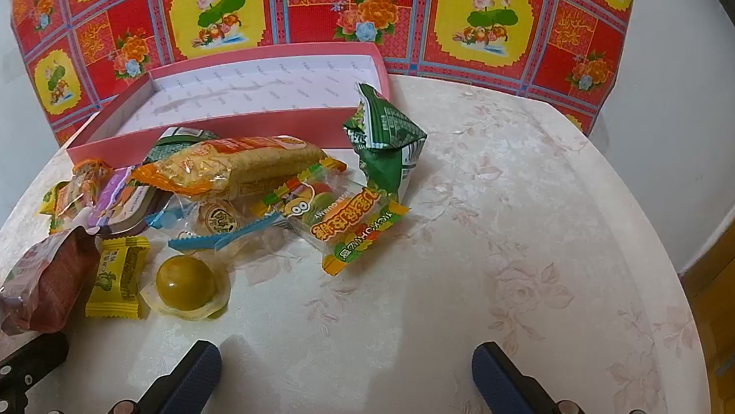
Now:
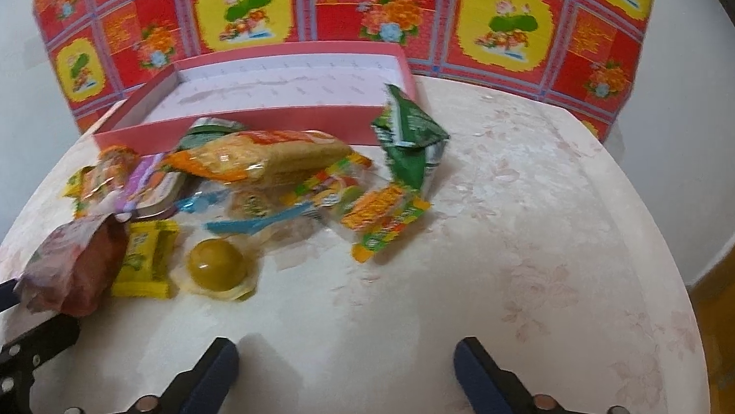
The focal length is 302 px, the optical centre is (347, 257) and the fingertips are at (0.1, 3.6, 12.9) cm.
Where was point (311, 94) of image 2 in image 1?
[285, 98]
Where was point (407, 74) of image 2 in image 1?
[383, 73]
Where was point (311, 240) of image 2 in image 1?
[283, 251]
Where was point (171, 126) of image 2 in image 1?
[143, 137]
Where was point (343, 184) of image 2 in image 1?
[314, 191]
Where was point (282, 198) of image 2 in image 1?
[252, 209]
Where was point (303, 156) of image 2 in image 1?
[271, 163]
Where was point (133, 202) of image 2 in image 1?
[104, 218]
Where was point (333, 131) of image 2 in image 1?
[305, 135]
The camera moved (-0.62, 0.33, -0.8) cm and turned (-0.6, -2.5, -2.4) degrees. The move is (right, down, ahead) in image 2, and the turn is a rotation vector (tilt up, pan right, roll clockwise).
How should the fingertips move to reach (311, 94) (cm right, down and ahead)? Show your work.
Match in image 1: (285, 98)
Lens distortion: too large to triangulate
Depth ≈ 25.4 cm
Right of the camera ≈ -3.4 cm
Down from the camera ≈ -15.4 cm
Offset = (right, down, depth) − fingertips = (-3.4, -15.4, 25.4) − (0.1, 3.6, 12.9) = (-3.5, -19.0, 12.5) cm
Between the fingers? no
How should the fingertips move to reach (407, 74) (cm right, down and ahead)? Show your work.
Match in image 1: (383, 73)
Lens distortion: too large to triangulate
Depth ≈ 22.2 cm
Right of the camera ≈ 5.2 cm
Down from the camera ≈ -15.8 cm
Offset = (right, down, depth) − fingertips = (5.2, -15.8, 22.2) − (0.1, 3.6, 12.9) = (5.1, -19.4, 9.3) cm
Between the fingers? no
